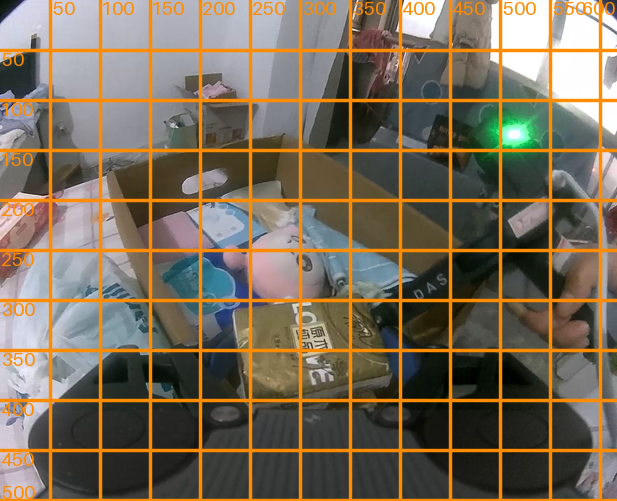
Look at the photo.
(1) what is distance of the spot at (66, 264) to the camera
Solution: 0.179 meters
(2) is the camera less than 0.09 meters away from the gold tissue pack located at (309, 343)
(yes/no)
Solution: No
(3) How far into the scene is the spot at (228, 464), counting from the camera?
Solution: 0.043 meters
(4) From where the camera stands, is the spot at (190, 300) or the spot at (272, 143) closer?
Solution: The spot at (190, 300)
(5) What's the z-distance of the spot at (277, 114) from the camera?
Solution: 1.491 meters
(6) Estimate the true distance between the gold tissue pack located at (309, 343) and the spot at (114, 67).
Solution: 1.953 meters
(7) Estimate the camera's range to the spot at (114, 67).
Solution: 1.109 meters
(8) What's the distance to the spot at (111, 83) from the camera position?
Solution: 1.168 meters
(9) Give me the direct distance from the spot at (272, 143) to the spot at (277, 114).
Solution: 1.260 meters
